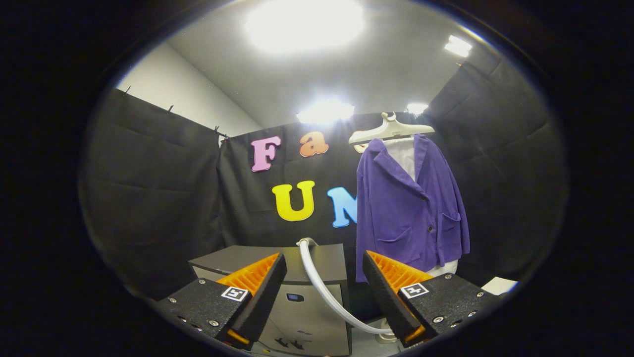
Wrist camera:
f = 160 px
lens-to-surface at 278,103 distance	2.341 m
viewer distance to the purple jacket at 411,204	0.487 m
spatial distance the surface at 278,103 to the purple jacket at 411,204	2.688 m
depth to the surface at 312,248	0.600 m
